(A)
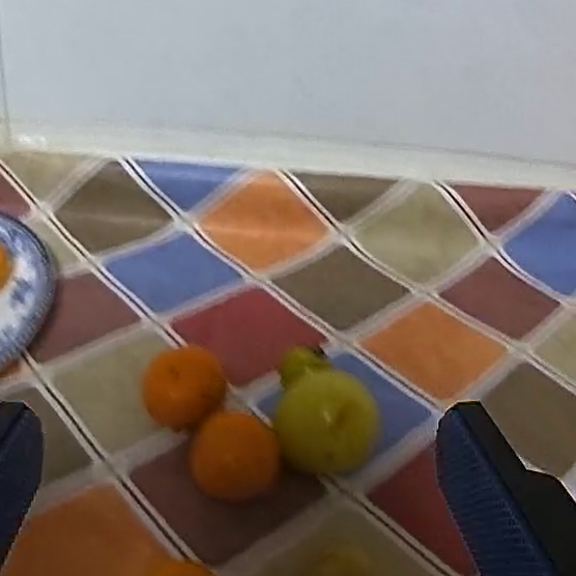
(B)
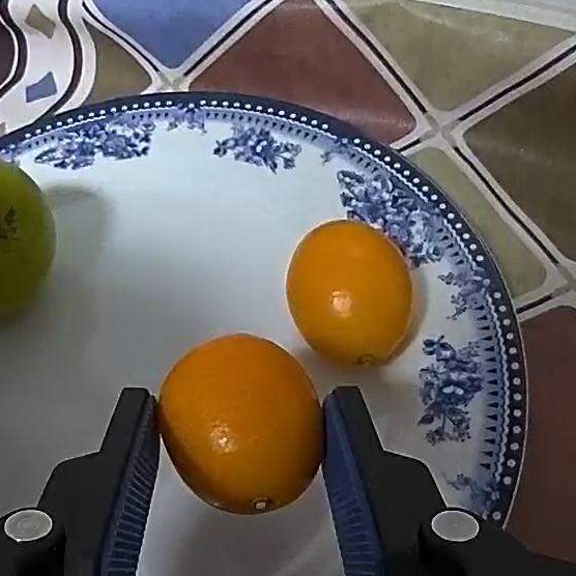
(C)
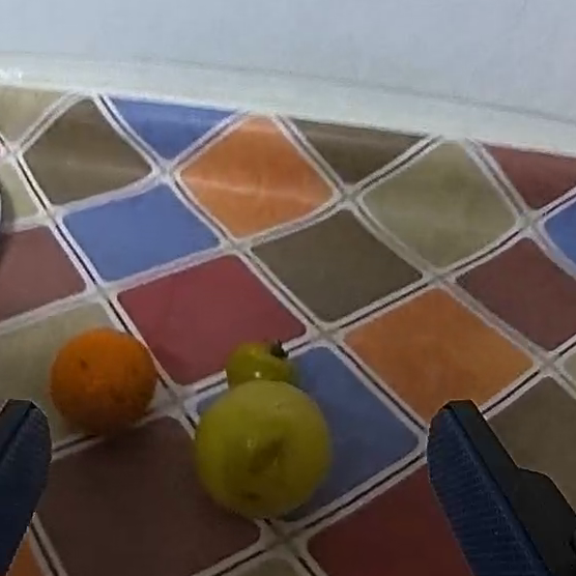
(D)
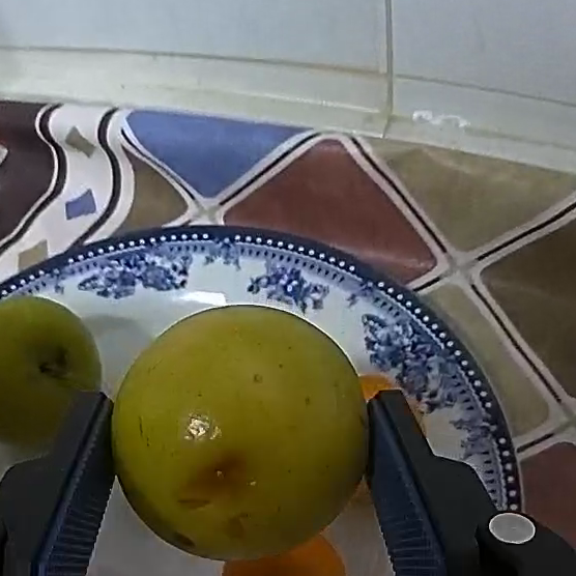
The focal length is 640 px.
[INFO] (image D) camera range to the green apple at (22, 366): 7.2 inches.
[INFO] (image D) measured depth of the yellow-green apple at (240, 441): 3.7 inches.
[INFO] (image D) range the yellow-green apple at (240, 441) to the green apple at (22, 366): 4.3 inches.
